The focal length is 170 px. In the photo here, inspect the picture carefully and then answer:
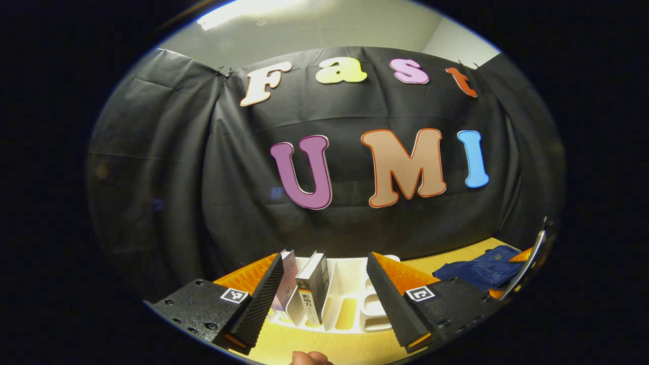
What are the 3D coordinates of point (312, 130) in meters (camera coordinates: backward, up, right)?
(-0.629, 0.250, -0.046)

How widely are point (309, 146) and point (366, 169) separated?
0.242 meters

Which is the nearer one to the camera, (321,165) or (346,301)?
(346,301)

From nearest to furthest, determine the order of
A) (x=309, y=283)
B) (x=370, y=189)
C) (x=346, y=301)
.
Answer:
1. (x=309, y=283)
2. (x=346, y=301)
3. (x=370, y=189)

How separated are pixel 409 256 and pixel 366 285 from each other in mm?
432

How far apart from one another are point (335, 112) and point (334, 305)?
807 mm

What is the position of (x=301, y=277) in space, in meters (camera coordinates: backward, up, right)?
(-0.269, -0.208, -0.044)

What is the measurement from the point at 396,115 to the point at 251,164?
0.665m

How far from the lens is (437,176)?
0.535 metres

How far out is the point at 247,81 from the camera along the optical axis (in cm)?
71.8

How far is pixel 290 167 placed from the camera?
0.651 meters

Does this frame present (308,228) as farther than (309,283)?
Yes

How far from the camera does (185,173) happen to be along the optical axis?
1.540 ft

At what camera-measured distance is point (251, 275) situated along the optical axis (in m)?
0.096

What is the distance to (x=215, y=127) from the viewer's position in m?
0.617

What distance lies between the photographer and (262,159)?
0.683m

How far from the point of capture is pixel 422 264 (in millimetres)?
528

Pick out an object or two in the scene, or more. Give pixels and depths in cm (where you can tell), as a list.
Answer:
- white bookshelf (350, 299): 39.7 cm
- dark-spined book (313, 289): 27.4 cm
- blue schoolbag (481, 270)
